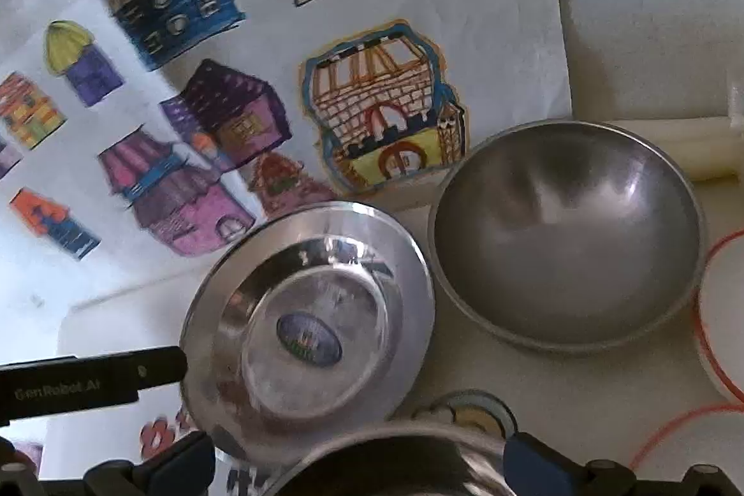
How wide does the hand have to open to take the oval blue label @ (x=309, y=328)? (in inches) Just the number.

1.0

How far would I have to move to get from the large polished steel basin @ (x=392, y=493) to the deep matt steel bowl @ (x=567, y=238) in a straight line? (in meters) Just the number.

0.144

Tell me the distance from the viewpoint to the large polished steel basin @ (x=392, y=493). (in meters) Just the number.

0.198

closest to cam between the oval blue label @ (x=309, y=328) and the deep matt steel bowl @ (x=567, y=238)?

deep matt steel bowl

